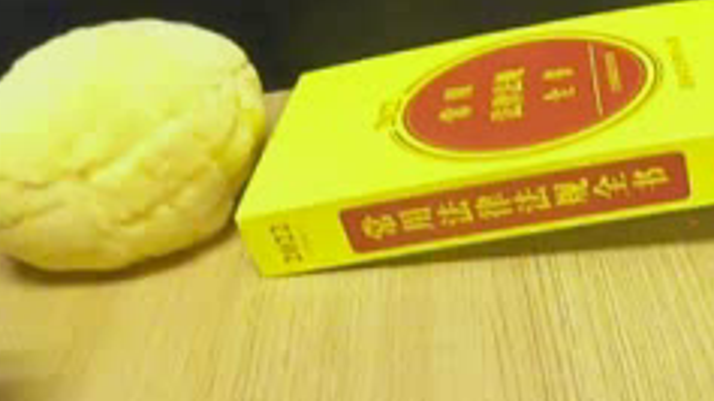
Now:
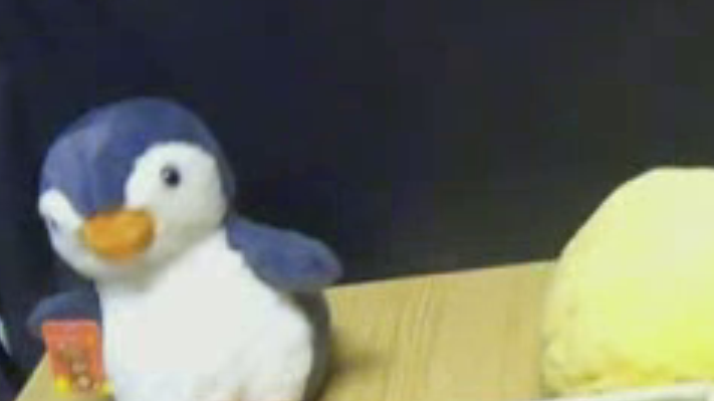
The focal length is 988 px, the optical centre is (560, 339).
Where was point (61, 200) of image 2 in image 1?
out of view
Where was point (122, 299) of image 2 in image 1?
out of view
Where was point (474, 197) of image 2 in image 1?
hidden
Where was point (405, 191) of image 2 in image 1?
out of view
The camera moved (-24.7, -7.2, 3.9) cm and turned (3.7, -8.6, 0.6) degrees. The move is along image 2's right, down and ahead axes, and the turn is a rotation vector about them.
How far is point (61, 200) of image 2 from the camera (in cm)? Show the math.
In image 1: out of view, so can't triangulate
Estimated depth: about 42.9 cm
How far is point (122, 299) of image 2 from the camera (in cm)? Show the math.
In image 1: out of view, so can't triangulate
Estimated depth: about 47.4 cm
